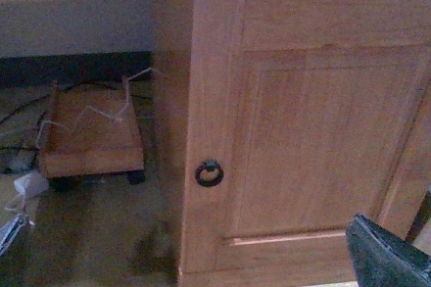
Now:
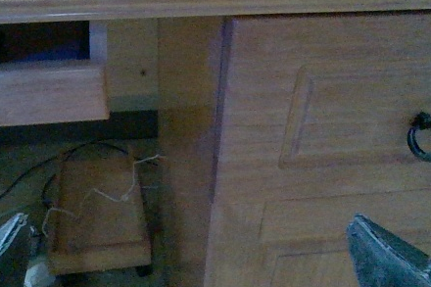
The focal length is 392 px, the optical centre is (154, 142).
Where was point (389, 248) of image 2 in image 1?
on the gripper
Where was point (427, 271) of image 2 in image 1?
on the gripper
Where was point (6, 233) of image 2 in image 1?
on the gripper
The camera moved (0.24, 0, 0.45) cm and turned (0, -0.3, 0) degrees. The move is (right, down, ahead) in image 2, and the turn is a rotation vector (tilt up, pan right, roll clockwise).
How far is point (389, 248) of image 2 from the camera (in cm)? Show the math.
In image 1: it moves with the camera, so can't triangulate
Depth ≈ 8.5 cm
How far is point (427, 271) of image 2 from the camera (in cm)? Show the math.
In image 1: it moves with the camera, so can't triangulate
Depth ≈ 7.7 cm
